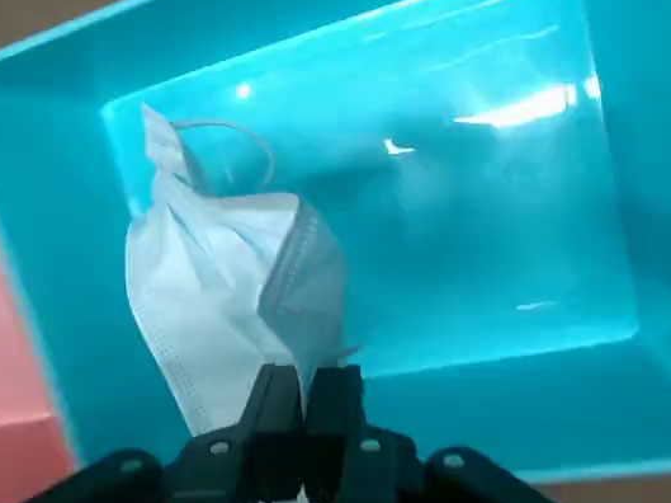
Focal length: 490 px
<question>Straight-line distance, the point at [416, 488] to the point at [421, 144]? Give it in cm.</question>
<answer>Close to 22 centimetres.</answer>
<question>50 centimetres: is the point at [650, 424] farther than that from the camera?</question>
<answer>No.</answer>
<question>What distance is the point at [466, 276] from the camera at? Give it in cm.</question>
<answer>Somewhere near 30 centimetres.</answer>
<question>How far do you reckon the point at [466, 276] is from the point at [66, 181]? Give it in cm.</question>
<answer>25 centimetres</answer>
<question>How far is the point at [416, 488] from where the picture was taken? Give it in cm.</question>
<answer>10 centimetres.</answer>
